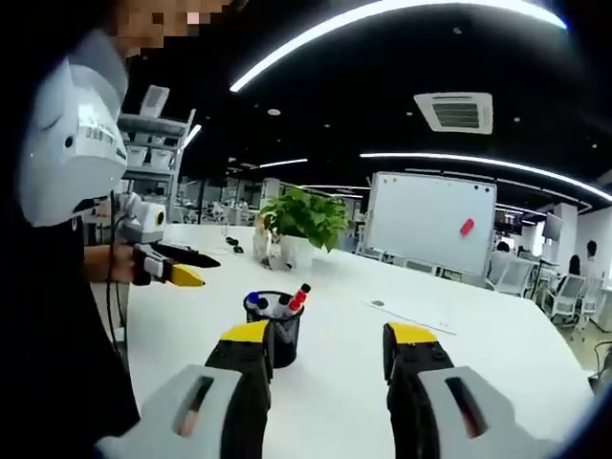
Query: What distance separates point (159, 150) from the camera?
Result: Roughly 167.1 centimetres.
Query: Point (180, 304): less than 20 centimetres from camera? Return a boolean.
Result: False
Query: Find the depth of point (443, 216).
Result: Roughly 119.0 centimetres.
